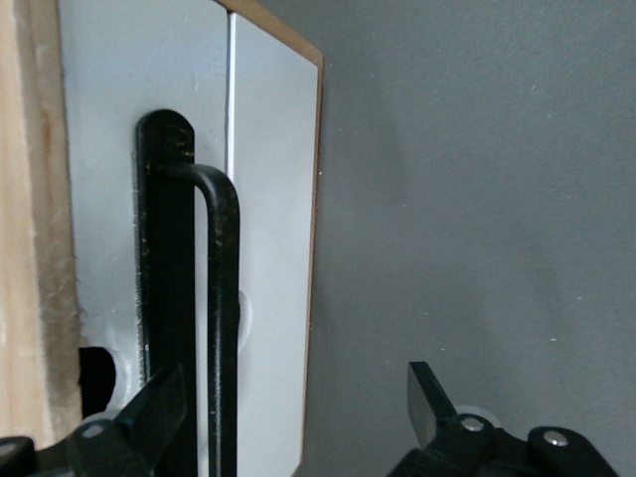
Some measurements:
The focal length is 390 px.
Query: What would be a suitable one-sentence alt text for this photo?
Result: A black pull handle is mounted on a white panel beside a plain grey surface, with dark gripper fingers at the bottom.
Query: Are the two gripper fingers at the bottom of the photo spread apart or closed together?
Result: Spread apart
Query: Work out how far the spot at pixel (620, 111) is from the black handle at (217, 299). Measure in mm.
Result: ~249 millimetres.
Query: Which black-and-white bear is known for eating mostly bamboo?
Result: The giant panda is known for eating mostly bamboo.
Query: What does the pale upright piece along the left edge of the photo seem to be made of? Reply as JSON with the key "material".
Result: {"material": "wood"}
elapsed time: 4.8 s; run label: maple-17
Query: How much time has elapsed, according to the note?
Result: The elapsed time is 4.8 s.
